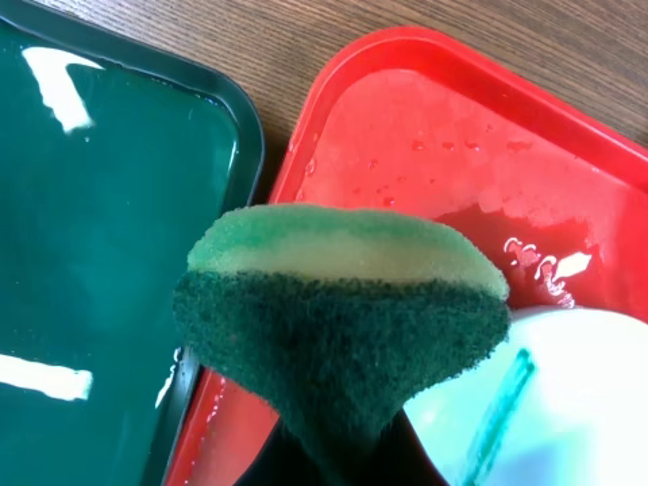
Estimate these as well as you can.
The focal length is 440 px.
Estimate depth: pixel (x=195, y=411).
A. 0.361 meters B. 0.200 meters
B.
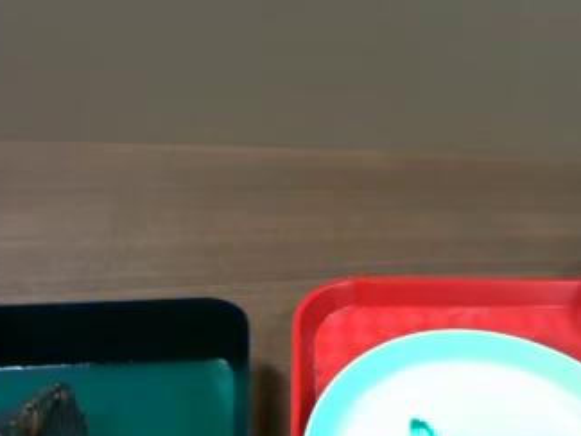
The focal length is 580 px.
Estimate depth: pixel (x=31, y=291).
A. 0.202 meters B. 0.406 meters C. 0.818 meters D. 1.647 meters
B.
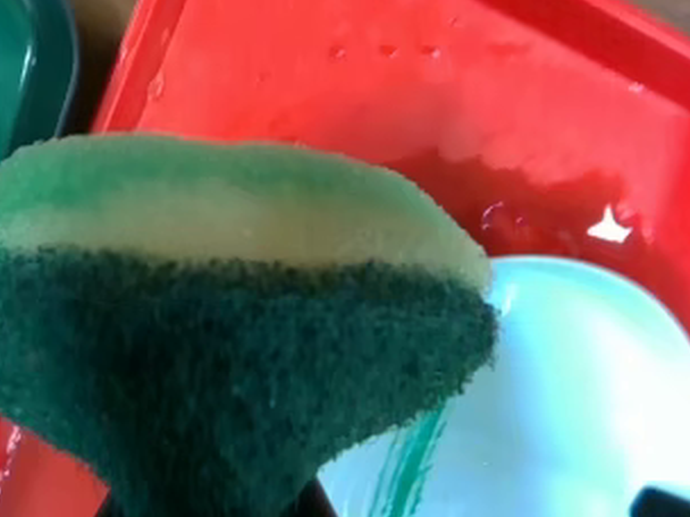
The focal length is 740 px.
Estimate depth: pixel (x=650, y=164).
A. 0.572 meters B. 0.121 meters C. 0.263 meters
C.
